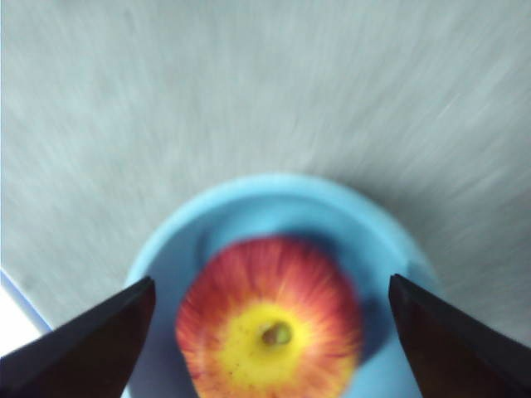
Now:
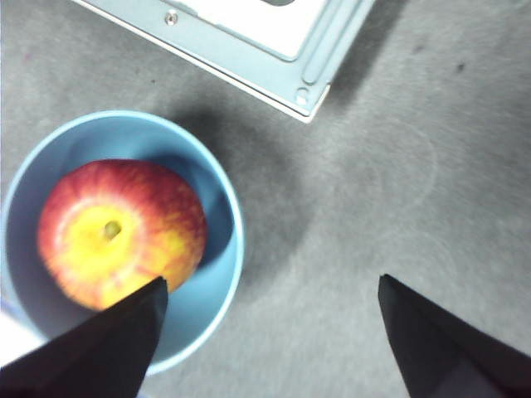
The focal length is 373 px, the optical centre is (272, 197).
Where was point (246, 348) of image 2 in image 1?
out of view
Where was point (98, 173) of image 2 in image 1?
[282, 261]
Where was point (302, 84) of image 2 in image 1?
out of view
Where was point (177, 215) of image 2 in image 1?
[355, 331]
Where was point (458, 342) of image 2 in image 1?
on the gripper
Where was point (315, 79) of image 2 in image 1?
out of view
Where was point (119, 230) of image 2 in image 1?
[291, 341]
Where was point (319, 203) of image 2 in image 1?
hidden
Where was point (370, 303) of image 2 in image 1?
out of view
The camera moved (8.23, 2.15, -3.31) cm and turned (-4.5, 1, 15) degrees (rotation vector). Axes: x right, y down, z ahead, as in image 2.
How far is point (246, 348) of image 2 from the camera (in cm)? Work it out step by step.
Same point in image 1: out of view, so can't triangulate
Depth by eye ≈ 21.7 cm
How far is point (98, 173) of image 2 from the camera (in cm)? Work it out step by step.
Same point in image 1: (282, 261)
Lens distortion: small
Corrected for the turn = (282, 261) rotated by (4.5, -1, -15) degrees = (288, 228)
Parallax in x = 288 - 98 = 190 px
Pixels from centre = 288 - 272 = 16 px
Depth = (focal length · move right - pixels from centre · move ahead) / parallax = (373 · 8.23 - 16 · (-3.31)) / 190 = (3069.79 - (-52.96)) / 190 = 3122.75 / 190 = 16.4 cm
